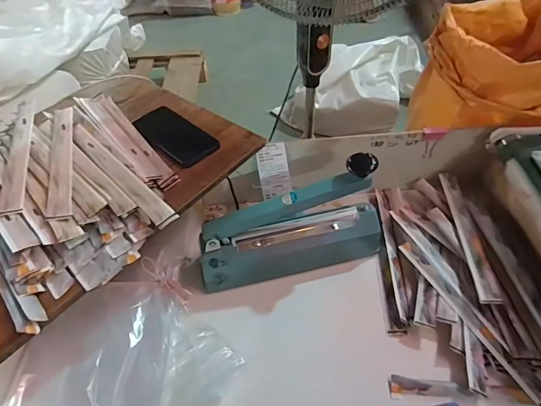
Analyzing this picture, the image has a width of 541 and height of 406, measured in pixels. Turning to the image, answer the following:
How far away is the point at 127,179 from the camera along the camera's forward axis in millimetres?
551

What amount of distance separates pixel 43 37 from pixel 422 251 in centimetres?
137.7

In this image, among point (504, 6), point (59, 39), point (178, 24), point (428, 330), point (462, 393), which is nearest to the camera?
point (462, 393)

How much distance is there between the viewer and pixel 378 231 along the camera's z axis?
648 mm

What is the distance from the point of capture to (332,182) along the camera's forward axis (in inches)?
22.76

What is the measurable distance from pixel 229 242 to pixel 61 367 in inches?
11.65

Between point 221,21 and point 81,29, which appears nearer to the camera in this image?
point 81,29

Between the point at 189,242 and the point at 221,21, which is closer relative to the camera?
the point at 189,242

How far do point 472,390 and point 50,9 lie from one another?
1776 mm

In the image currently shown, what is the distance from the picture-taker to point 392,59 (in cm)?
169.7

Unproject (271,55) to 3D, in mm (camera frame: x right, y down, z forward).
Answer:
(6, -769, 1987)

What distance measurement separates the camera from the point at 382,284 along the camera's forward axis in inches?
25.21

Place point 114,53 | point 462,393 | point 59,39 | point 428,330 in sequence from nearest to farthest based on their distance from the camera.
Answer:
point 462,393 → point 428,330 → point 59,39 → point 114,53

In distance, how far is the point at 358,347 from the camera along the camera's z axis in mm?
573

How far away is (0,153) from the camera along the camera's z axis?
23.36 inches

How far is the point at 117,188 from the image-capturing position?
0.536 metres

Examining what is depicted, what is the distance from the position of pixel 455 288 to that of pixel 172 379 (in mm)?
442

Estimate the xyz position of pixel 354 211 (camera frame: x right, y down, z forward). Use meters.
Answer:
(0.139, 0.014, 0.635)

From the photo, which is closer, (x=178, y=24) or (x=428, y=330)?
(x=428, y=330)

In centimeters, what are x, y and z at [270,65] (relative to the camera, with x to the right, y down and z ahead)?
(0.1, -72.0, 200.8)

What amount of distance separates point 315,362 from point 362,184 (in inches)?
10.72

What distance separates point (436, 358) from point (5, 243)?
601mm

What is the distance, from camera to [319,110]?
63.41 inches
